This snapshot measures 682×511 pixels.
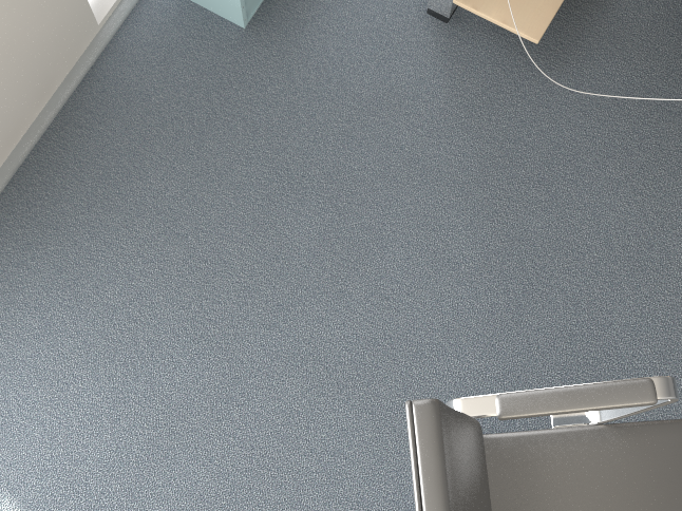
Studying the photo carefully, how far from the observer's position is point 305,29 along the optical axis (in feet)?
9.00

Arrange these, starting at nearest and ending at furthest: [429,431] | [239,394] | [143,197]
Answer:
[429,431] < [239,394] < [143,197]

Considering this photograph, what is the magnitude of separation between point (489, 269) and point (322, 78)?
73 cm

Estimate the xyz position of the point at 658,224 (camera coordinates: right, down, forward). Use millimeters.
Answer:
(856, -83, 2577)

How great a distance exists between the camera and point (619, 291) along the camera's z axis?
8.26 feet

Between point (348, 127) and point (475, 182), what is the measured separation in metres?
0.39

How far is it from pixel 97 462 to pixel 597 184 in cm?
153

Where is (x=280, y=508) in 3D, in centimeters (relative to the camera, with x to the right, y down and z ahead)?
(-15, 64, 234)

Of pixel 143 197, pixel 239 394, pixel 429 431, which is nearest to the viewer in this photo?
pixel 429 431

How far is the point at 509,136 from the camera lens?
2650mm

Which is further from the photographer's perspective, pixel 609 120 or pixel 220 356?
pixel 609 120

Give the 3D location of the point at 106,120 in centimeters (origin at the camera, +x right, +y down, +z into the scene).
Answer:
(-67, -38, 265)

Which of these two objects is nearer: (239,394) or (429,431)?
(429,431)

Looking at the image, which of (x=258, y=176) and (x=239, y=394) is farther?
(x=258, y=176)

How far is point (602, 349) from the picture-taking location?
2.47 metres

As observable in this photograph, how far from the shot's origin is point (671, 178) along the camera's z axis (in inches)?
103

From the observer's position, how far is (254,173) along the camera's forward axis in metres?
2.61

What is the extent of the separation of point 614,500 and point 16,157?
179 cm

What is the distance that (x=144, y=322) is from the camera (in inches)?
97.5

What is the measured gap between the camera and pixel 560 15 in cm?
276

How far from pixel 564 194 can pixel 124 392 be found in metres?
1.30

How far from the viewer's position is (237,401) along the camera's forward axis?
2416 millimetres

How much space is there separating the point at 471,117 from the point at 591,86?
1.16ft
